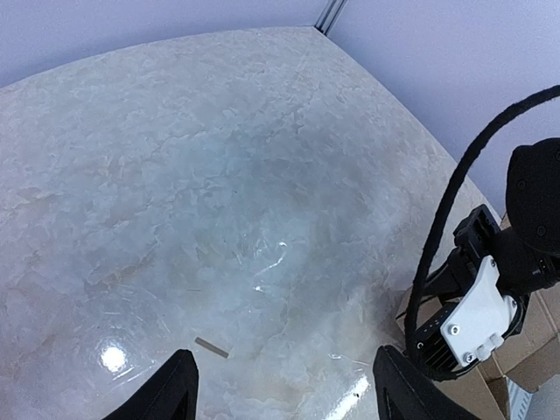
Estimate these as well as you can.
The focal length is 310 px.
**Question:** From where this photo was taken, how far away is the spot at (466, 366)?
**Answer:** The depth is 15.8 centimeters.

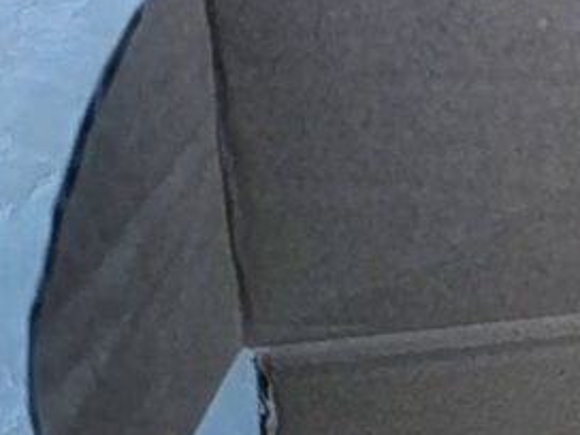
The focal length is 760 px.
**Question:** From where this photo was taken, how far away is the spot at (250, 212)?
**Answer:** The depth is 8.2 centimeters.

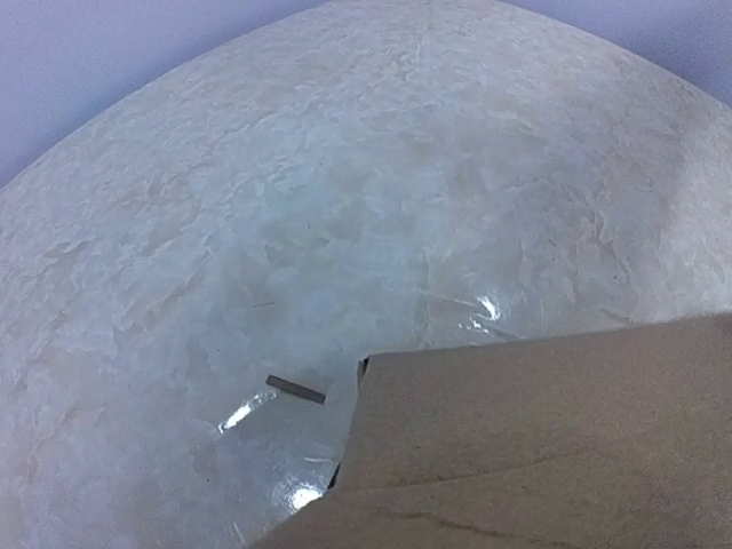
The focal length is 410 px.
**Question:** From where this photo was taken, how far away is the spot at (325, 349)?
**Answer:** The depth is 20.2 centimeters.

